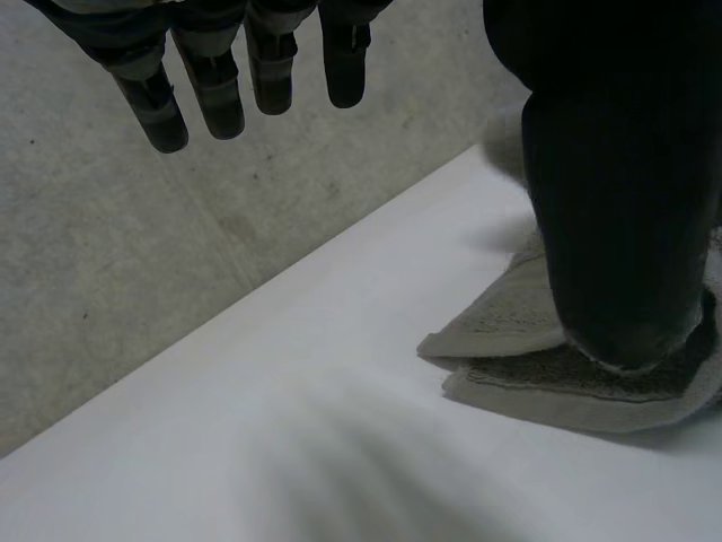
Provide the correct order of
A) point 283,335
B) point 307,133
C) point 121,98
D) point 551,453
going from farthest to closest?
point 307,133 > point 121,98 > point 283,335 > point 551,453

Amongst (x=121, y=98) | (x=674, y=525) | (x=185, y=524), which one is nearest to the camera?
(x=674, y=525)

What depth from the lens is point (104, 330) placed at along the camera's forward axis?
606mm

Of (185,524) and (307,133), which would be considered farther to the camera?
(307,133)

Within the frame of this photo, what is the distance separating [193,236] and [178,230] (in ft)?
0.072

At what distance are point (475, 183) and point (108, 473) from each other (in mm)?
588

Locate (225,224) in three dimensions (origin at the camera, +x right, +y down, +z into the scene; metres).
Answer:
(-0.210, -0.078, 0.679)

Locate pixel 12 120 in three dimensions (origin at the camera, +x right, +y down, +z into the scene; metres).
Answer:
(-0.427, -0.189, 0.537)

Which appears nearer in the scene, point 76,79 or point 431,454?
point 431,454

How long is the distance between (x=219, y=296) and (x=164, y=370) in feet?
0.508

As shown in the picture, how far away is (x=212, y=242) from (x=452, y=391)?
500 millimetres

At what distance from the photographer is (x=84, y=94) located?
0.571 meters

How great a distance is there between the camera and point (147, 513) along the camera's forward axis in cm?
30.8

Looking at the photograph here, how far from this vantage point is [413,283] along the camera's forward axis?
455 mm

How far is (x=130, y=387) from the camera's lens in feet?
1.856

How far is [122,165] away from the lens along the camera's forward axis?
1.973 feet

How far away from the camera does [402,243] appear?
1.923 feet

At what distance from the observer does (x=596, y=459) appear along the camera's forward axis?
0.203 meters

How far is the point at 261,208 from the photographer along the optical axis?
27.82 inches

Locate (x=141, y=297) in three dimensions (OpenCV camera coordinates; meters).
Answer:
(-0.313, 0.032, 0.626)

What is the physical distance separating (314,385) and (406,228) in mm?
328

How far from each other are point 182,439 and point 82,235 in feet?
1.173

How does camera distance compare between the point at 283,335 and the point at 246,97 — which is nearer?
the point at 283,335
